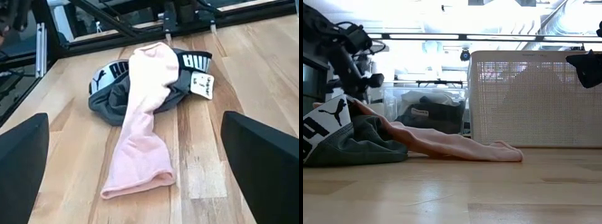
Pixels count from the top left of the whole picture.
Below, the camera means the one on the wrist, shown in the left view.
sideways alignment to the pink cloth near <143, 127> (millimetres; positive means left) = -31
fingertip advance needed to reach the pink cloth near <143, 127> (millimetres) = 235
